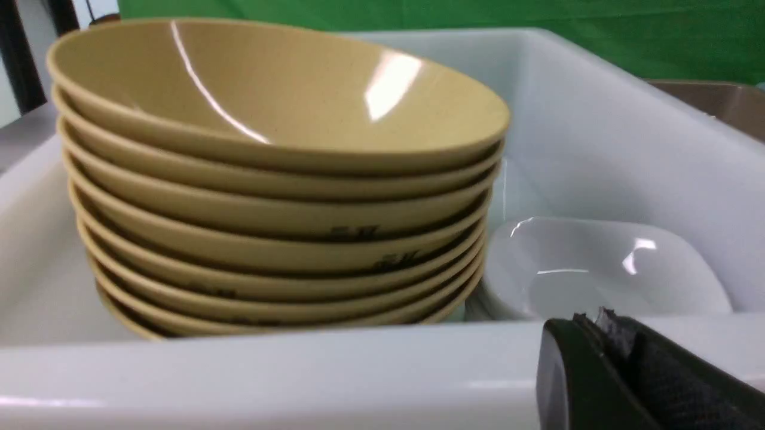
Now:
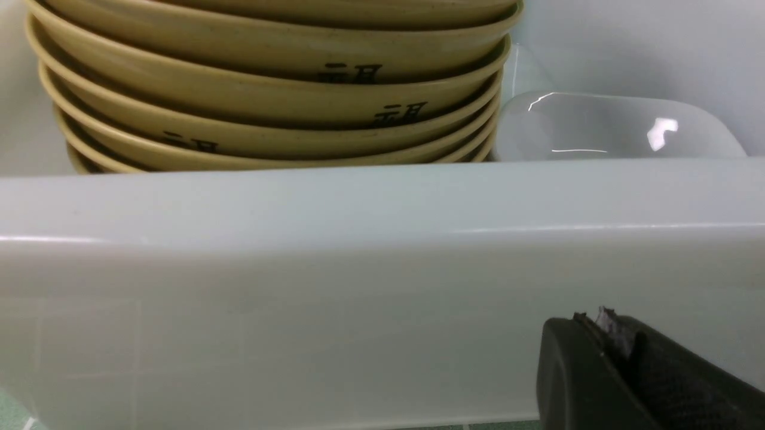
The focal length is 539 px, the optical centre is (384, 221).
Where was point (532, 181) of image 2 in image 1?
[507, 343]
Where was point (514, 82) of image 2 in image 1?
[505, 194]
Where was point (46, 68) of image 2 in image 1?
[87, 228]
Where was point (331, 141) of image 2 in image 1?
[335, 289]
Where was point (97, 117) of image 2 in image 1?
[130, 269]
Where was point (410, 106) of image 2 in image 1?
[405, 254]
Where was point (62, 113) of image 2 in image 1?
[98, 264]
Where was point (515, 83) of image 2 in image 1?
[505, 196]
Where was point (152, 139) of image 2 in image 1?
[178, 288]
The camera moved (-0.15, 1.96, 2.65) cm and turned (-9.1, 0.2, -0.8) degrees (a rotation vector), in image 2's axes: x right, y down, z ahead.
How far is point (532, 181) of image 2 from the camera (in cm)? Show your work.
Match in image 1: (507, 343)
Lens distortion: small
Without the rotation = (507, 343) rotated by (9.1, -0.2, 0.8) degrees = (501, 257)
Shift in y = 257 - 181 = 76 px
Pixels from centre = 257 - 221 = 36 px
Depth = (focal length × move down - pixels from centre × move ahead) / shift = (539 × 1.96 - 36 × 2.65) / 76 = (1056.44 - 95.4) / 76 = 961.04 / 76 = 12.6 cm
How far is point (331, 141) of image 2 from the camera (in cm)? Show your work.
Match in image 1: (335, 289)
Lens distortion: small
Without the rotation = (335, 289) rotated by (9.1, -0.2, 0.8) degrees = (333, 202)
Shift in y = 202 - 141 = 61 px
Pixels from centre = 202 - 221 = -19 px
Depth = (focal length × move down - pixels from centre × move ahead) / shift = (539 × 1.96 - (-19) × 2.65) / 61 = (1056.44 - (-50.35)) / 61 = 1106.79 / 61 = 18.1 cm
